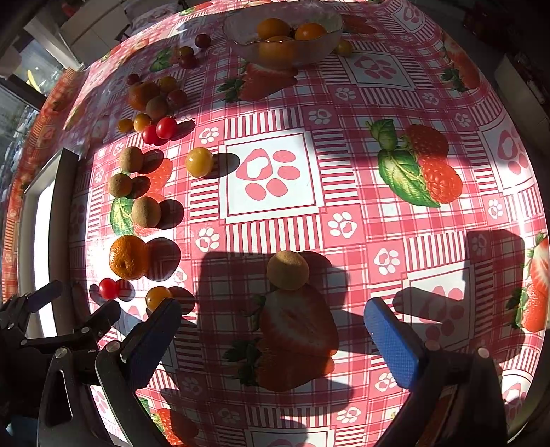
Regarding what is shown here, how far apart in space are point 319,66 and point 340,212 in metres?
0.162

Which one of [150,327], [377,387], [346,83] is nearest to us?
[150,327]

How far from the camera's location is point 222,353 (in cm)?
13.9

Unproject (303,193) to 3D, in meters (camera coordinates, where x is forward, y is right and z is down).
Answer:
(0.155, 0.020, -0.021)

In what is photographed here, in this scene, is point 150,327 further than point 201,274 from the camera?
No

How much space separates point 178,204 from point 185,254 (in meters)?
0.043

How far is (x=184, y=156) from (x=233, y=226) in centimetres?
8.3

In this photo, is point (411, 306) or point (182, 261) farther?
point (182, 261)

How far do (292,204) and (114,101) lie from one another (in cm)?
32.7

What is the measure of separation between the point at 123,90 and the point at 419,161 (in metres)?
0.400

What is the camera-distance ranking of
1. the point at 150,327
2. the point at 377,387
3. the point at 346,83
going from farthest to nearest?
the point at 346,83
the point at 377,387
the point at 150,327

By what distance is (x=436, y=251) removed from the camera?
0.130 m

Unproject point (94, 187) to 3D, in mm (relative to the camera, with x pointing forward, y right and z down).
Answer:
(197, -220, -49)

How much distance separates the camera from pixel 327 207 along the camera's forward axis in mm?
150

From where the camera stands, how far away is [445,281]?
12.4cm

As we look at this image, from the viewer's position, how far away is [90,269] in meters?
0.174

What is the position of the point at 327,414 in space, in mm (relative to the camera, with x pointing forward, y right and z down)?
(115, 42, 145)

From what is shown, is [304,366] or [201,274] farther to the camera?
[201,274]

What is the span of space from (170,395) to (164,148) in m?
0.236

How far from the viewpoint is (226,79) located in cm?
19.4

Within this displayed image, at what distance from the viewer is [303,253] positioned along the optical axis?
0.146m

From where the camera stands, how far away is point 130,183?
0.172 meters

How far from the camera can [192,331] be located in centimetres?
14.5
